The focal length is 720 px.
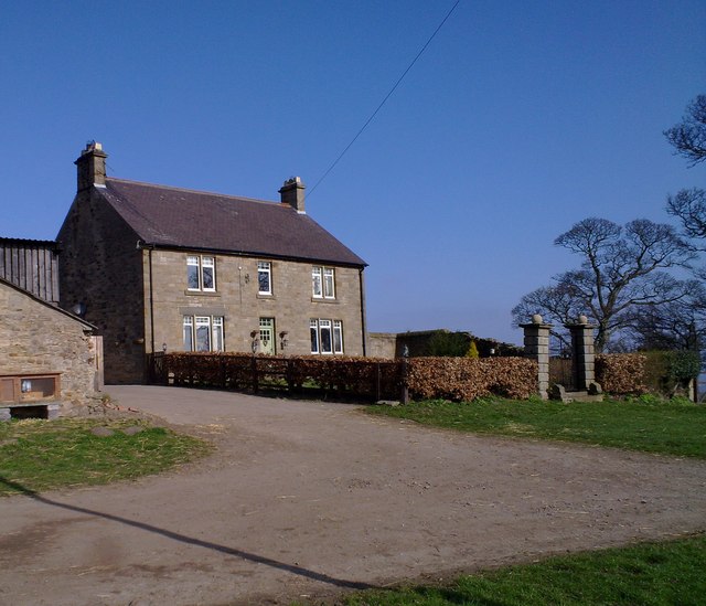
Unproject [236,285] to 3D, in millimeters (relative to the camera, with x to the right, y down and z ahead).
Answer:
(-5242, -795, 32594)

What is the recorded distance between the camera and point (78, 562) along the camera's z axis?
6.42 metres

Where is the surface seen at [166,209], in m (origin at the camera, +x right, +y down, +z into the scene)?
(-8.67, -4.35, 33.56)

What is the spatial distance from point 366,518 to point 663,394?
21.1m

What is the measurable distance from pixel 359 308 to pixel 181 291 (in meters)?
10.3

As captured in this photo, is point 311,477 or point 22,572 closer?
point 22,572

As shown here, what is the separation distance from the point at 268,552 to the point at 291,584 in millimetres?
927

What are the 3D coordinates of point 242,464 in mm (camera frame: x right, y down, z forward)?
(-1780, 2585, 11617)

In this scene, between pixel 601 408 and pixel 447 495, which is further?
pixel 601 408

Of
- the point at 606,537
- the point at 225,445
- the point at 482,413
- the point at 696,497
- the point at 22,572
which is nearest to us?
the point at 22,572

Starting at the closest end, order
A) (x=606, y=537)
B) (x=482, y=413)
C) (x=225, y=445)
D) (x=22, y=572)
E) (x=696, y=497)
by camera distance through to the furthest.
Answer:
(x=22, y=572), (x=606, y=537), (x=696, y=497), (x=225, y=445), (x=482, y=413)

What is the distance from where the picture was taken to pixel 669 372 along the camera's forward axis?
26.1 m

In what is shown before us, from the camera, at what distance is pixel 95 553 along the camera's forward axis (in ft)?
21.9

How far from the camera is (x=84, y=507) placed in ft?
28.1

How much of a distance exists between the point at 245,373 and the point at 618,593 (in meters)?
18.6

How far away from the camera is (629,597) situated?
5.41m

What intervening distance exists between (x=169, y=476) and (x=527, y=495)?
5.07 metres

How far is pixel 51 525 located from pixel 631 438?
1097 cm

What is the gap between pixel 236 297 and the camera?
107 feet

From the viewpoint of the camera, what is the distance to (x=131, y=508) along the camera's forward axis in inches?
335

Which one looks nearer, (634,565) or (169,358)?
(634,565)

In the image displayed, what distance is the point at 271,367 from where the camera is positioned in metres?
22.5

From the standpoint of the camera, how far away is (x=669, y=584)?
5.64m
